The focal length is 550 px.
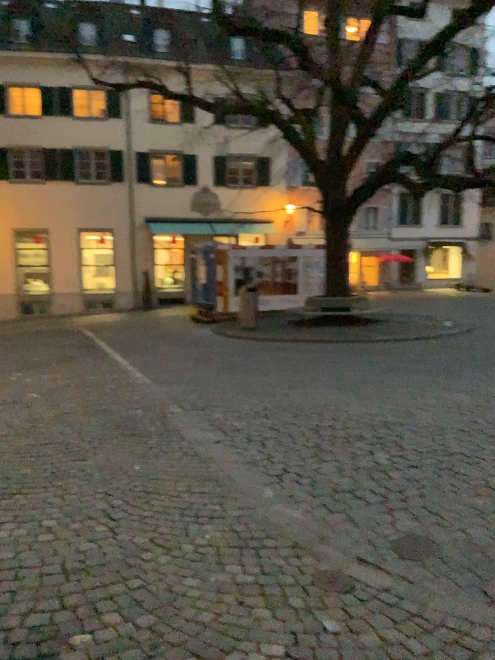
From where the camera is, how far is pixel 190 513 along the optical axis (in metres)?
3.54

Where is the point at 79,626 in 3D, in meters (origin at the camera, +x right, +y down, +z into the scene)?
(-0.70, 1.28, 2.31)

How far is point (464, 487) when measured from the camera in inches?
153

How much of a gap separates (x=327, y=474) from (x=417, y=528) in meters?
0.98

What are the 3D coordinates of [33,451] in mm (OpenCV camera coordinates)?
(-1804, 1088, 4652)

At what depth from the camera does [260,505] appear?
12.1 ft

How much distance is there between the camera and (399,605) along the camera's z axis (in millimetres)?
2607

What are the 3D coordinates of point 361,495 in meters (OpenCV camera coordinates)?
(0.80, 1.20, 3.83)

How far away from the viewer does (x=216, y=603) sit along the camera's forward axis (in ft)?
8.33

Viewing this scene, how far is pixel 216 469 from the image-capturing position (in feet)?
14.3

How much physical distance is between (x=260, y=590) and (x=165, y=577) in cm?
48

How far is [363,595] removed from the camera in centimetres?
268

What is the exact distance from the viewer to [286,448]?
4812 mm

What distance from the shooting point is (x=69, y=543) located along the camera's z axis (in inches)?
120
